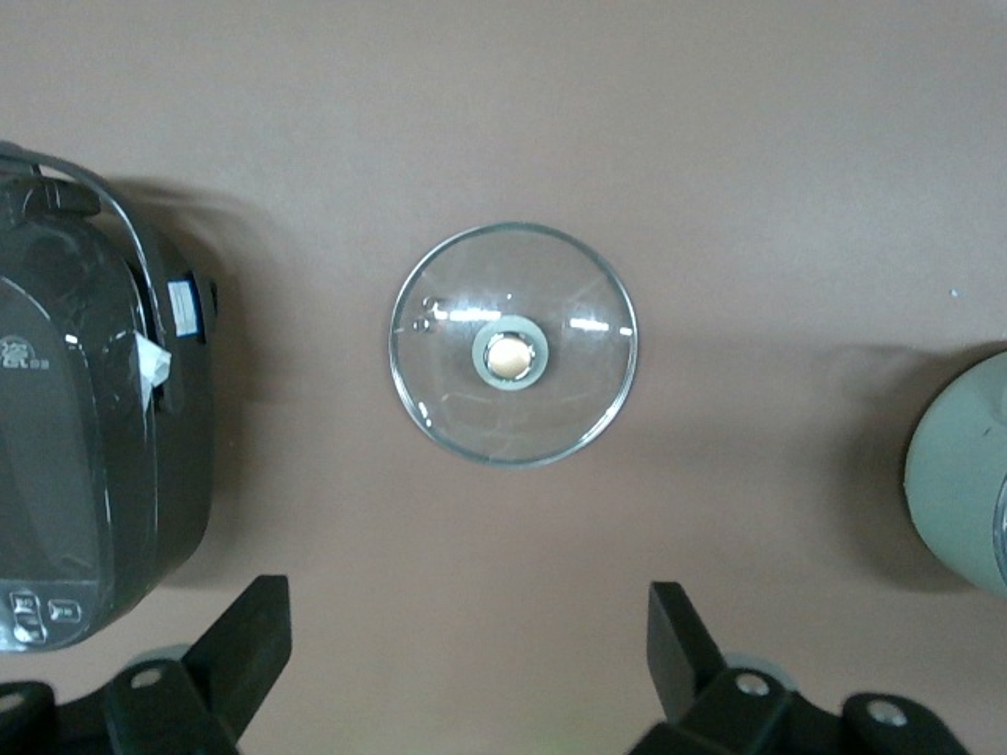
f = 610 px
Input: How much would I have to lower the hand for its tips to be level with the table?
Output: 44.6cm
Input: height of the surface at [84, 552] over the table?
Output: 18.8cm
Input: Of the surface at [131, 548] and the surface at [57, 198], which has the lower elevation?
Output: the surface at [57, 198]
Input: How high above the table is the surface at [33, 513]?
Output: 19.2cm
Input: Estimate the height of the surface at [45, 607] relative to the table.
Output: 18.4cm
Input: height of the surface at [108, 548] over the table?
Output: 18.5cm
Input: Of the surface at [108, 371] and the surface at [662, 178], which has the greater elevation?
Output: the surface at [108, 371]
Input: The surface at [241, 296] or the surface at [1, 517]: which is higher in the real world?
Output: the surface at [1, 517]
